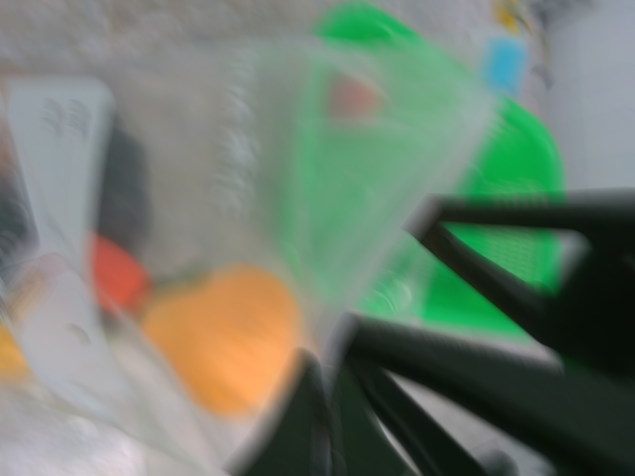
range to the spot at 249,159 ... 0.356 m
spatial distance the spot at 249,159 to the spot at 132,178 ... 0.101 m
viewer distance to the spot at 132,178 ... 0.326 m
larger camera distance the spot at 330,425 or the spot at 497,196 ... the spot at 497,196
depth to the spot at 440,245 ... 0.153 m
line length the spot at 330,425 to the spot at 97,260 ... 0.287 m
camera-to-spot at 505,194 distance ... 0.532 m
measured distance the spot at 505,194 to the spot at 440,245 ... 0.439 m
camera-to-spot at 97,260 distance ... 0.295 m
